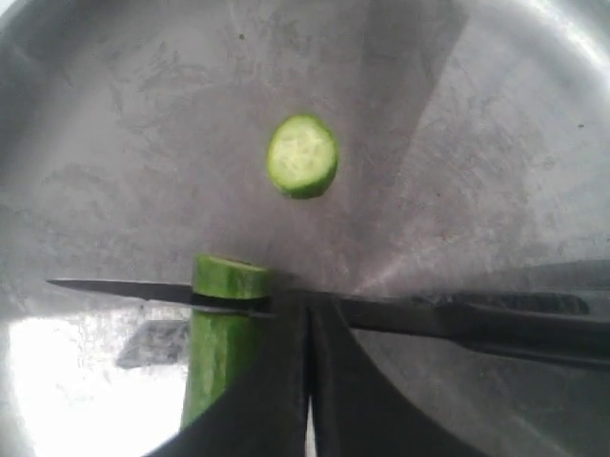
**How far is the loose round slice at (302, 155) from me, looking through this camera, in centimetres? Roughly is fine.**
Approximately 14 centimetres

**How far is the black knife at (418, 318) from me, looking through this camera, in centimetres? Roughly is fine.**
Approximately 14 centimetres

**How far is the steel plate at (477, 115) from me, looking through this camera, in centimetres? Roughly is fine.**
Approximately 15 centimetres

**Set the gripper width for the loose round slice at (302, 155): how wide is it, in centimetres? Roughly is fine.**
Approximately 2 centimetres

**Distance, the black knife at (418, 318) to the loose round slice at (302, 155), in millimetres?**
Approximately 61 millimetres

